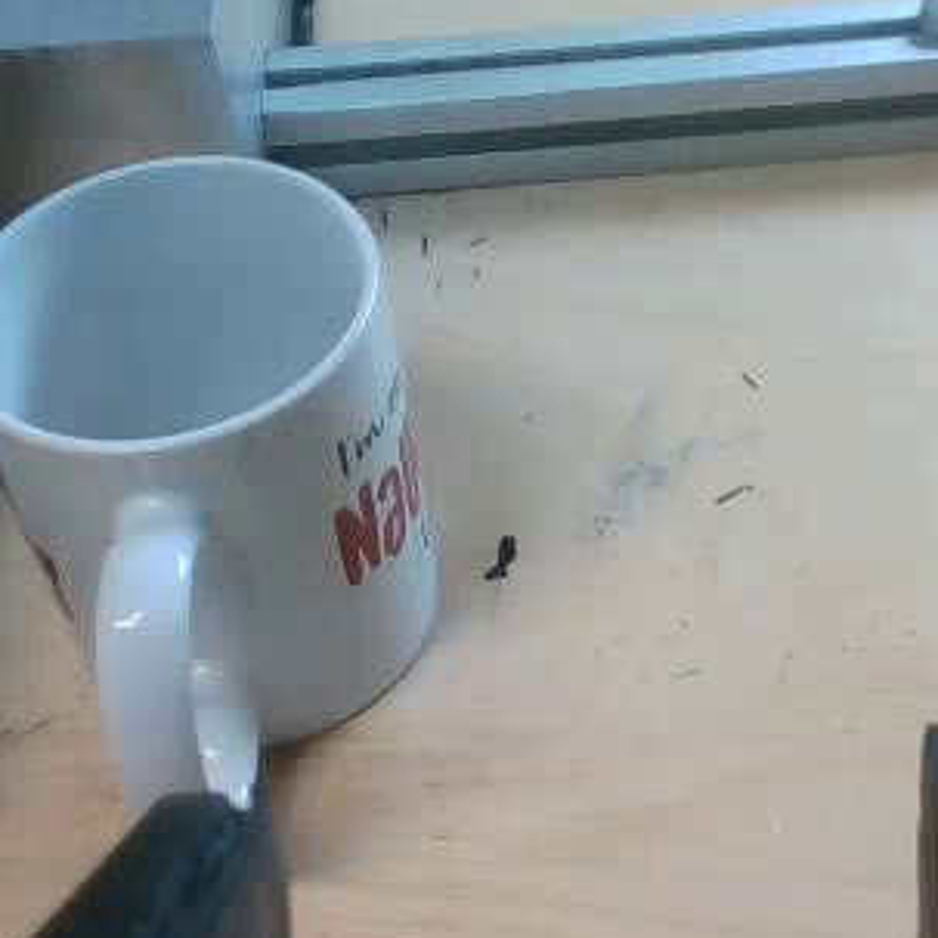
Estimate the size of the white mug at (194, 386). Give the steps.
Real span ≈ 12.1 cm
Endpoints: (105, 175), (336, 719)
Span in pixels = sqrt((336 - 105)^2 + (719 - 175)^2) = 591 px
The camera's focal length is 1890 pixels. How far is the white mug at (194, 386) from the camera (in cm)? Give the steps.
Distance = focal length * real span / span in pixels = 1890 * 12.1 / 591 = 38.7 cm
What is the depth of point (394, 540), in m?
0.384
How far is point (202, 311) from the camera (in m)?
0.405
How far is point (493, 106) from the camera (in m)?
0.498
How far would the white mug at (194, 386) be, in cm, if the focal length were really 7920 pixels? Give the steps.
Distance = focal length * real span / span in pixels = 7920 * 12.1 / 591 = 162.2 cm
